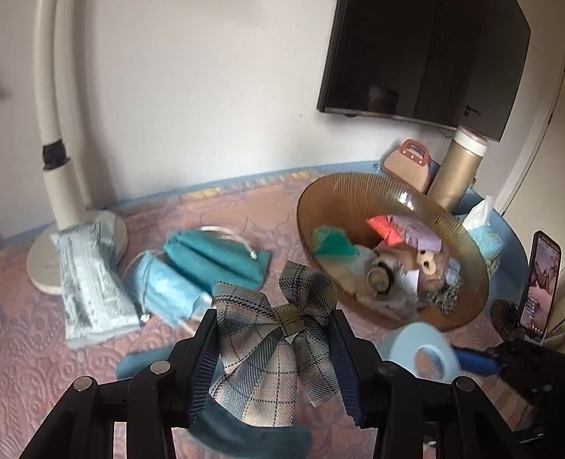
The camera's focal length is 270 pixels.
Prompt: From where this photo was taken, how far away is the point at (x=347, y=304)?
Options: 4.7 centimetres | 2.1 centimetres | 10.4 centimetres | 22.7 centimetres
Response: 22.7 centimetres

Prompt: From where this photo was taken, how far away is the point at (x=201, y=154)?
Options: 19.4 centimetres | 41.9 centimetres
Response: 41.9 centimetres

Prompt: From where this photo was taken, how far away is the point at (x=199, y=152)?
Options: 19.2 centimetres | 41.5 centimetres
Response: 41.5 centimetres

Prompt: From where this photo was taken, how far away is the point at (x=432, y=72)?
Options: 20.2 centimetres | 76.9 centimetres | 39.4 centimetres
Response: 39.4 centimetres

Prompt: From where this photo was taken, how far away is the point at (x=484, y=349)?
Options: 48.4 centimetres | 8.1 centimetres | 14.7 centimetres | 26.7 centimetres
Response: 26.7 centimetres

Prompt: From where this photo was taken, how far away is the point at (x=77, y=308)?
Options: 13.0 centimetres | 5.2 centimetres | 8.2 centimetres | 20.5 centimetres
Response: 20.5 centimetres

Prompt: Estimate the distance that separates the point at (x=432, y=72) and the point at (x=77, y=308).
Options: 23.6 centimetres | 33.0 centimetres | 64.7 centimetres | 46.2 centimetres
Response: 64.7 centimetres

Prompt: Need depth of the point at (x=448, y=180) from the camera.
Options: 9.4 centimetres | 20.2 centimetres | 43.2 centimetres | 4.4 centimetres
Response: 43.2 centimetres

